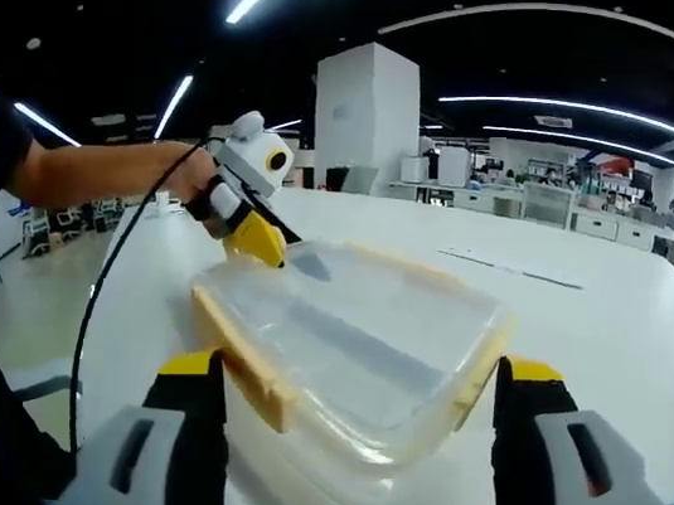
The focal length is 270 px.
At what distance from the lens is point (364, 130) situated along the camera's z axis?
116.95 inches

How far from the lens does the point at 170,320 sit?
0.25 meters

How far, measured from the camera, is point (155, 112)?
14.647ft

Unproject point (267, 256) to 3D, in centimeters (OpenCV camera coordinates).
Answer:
(-5.1, 0.3, 19.3)

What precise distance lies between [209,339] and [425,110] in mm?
5961

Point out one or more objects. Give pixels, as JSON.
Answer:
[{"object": "black cable", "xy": [95, 297]}]

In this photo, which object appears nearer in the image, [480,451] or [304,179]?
[480,451]

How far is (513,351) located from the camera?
0.655 ft

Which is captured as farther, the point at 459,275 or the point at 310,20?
the point at 310,20

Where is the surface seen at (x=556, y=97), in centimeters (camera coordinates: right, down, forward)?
(366.2, -263.3, 274.1)

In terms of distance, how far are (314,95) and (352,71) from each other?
1.10 meters

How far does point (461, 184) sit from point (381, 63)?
74.46 inches

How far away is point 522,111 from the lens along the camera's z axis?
417.3cm

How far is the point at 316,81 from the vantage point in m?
3.37

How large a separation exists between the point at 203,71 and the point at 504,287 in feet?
16.25

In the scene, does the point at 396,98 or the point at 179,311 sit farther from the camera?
the point at 396,98

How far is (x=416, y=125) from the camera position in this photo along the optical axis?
11.127 ft

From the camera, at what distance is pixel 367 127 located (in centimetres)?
293.8
